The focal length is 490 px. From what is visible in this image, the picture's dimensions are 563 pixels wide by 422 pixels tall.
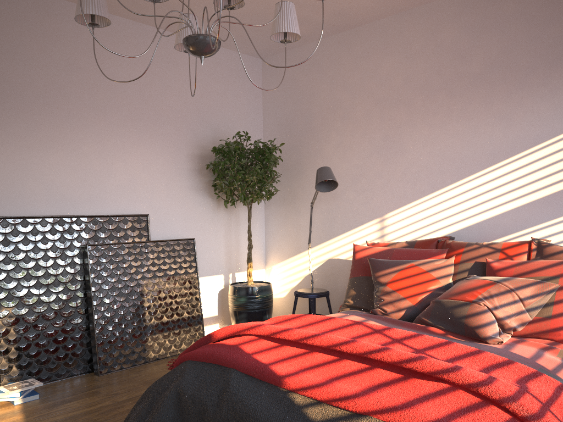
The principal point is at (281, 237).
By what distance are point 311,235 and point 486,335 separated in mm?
2536

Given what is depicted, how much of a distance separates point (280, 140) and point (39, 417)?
11.1 feet

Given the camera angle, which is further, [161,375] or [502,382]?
[161,375]

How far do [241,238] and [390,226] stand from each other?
1629 millimetres

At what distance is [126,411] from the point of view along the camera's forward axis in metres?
3.06

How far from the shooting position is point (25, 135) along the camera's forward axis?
360cm

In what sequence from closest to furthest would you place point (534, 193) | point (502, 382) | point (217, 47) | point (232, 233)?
1. point (502, 382)
2. point (217, 47)
3. point (534, 193)
4. point (232, 233)

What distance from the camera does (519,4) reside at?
3479mm

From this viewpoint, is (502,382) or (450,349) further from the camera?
(450,349)

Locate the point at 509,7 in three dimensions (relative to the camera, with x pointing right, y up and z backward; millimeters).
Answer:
(1650, 1669, -3524)

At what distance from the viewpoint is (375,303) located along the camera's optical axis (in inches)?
132

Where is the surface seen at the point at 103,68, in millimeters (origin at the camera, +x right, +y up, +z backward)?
(-1472, 1398, -4016)

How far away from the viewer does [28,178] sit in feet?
11.9

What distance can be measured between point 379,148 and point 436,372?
279 centimetres

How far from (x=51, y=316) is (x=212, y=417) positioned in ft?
6.39

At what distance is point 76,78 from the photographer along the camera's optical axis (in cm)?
386

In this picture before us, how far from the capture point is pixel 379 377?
2.06 meters

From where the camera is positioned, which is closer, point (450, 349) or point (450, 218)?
point (450, 349)

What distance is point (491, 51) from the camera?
11.9ft

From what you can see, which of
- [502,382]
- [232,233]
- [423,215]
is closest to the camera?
[502,382]

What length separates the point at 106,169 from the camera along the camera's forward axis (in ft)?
13.3

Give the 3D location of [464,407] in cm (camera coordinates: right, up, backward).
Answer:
(66, -61, -176)

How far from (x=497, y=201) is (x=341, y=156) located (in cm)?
152
